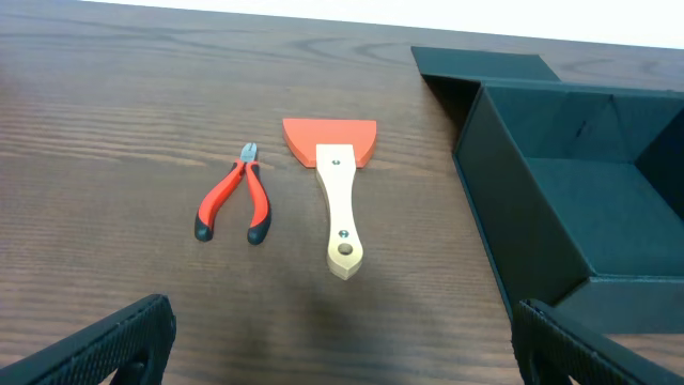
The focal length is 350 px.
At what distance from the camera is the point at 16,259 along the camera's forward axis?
23.3cm

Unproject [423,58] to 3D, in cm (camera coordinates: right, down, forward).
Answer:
(11.0, -18.9, 48.5)

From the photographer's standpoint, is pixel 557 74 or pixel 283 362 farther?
pixel 557 74

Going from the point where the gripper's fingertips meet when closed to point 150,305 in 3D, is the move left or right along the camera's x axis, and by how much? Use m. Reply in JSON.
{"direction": "left", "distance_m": 0.047}

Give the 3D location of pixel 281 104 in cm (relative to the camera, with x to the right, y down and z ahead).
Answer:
(-7.0, -9.8, 38.3)

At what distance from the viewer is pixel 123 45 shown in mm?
440

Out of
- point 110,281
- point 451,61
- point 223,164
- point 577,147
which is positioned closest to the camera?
point 110,281

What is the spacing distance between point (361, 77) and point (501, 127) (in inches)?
8.90

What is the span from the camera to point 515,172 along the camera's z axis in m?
0.235

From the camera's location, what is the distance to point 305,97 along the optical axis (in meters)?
0.396

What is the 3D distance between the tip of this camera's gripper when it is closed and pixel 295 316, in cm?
14.0

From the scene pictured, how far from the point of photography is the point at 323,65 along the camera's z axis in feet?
1.474

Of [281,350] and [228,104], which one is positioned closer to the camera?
[281,350]

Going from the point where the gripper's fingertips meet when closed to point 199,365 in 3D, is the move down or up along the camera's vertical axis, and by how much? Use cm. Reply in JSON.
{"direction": "down", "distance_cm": 6.6}

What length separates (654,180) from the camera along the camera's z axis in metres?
0.331

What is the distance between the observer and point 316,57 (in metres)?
0.463

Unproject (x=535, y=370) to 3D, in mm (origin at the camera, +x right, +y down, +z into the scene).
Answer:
(47, 44, 84)

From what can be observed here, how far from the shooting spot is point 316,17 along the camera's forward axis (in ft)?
1.808

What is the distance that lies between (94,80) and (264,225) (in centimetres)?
29.4

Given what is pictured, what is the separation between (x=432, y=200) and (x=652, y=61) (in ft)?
1.729

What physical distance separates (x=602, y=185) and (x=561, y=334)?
0.326 m

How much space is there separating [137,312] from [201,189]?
0.223 meters

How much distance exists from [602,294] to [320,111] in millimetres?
293

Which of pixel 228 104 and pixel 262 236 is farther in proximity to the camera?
pixel 228 104

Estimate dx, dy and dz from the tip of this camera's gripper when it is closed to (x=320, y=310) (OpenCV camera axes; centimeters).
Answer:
(-1.6, 4.3, 13.3)

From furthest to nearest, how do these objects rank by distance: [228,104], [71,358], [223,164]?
[228,104] > [223,164] > [71,358]

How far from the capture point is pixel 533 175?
0.710 ft
